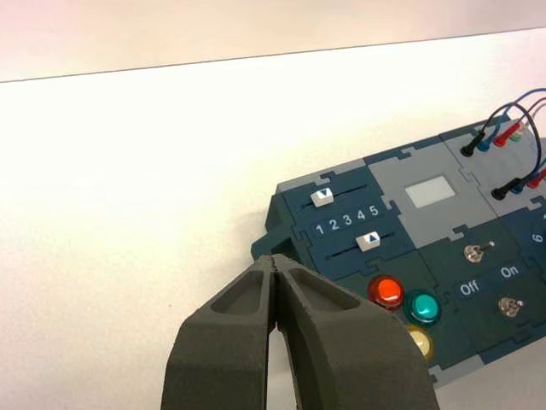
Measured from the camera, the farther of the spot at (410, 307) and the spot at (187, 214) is the spot at (187, 214).
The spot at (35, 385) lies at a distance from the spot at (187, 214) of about 231 millimetres.
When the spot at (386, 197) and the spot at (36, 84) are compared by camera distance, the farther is the spot at (36, 84).
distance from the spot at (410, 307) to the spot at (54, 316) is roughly 353 millimetres
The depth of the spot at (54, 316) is 372 millimetres.
